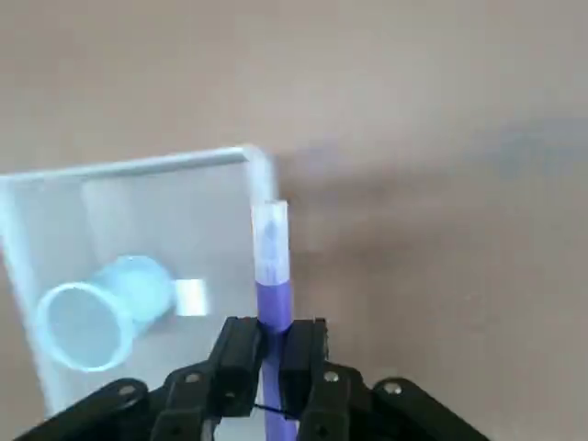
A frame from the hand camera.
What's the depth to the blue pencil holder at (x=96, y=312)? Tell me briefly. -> The distance from the camera to the blue pencil holder at (x=96, y=312) is 40.3 cm.
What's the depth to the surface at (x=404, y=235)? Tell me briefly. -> The distance from the camera to the surface at (x=404, y=235) is 37.5 cm.
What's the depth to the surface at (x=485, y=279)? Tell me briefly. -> The distance from the camera to the surface at (x=485, y=279) is 37.6 cm.
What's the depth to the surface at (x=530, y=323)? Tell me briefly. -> The distance from the camera to the surface at (x=530, y=323) is 38.1 cm.
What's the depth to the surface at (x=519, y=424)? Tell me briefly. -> The distance from the camera to the surface at (x=519, y=424) is 40.6 cm.
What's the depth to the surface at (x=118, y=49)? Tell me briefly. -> The distance from the camera to the surface at (x=118, y=49) is 36.4 cm.
